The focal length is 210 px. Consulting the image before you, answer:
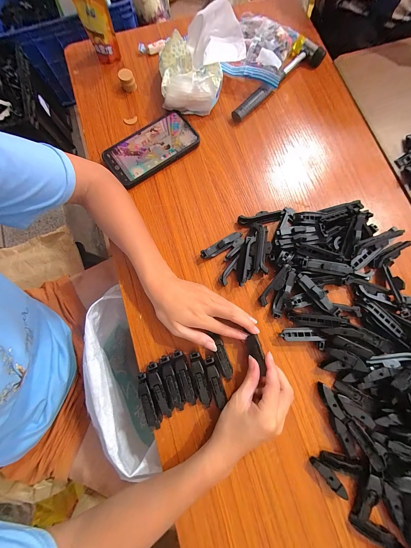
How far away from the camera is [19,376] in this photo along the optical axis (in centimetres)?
26.8

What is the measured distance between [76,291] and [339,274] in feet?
1.742

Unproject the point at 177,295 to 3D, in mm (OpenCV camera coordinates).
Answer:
(-38, 29, 289)

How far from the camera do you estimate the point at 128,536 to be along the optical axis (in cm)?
22.7

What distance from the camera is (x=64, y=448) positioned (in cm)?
43.8

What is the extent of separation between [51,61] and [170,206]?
1.317m

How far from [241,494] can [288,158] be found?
0.517 metres

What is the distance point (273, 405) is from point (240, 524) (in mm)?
174

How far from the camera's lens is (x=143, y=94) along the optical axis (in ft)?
1.355

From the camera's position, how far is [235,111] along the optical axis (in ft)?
1.269

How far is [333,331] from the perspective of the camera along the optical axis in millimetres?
290

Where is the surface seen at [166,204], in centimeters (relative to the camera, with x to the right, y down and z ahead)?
(-6.7, -11.8, 36.3)

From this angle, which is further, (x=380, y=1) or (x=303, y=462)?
(x=380, y=1)

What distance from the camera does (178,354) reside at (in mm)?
298

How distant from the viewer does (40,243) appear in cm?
65.6

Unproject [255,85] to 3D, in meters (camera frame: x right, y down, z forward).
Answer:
(0.096, -0.360, 0.403)

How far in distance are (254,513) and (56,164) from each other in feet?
1.673

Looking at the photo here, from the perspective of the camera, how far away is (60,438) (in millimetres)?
440

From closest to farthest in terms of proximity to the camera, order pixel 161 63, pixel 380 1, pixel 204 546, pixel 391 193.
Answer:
1. pixel 204 546
2. pixel 391 193
3. pixel 161 63
4. pixel 380 1

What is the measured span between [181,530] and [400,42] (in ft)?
3.020

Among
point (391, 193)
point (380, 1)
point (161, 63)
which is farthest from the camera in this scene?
point (380, 1)

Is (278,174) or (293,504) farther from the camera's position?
(278,174)
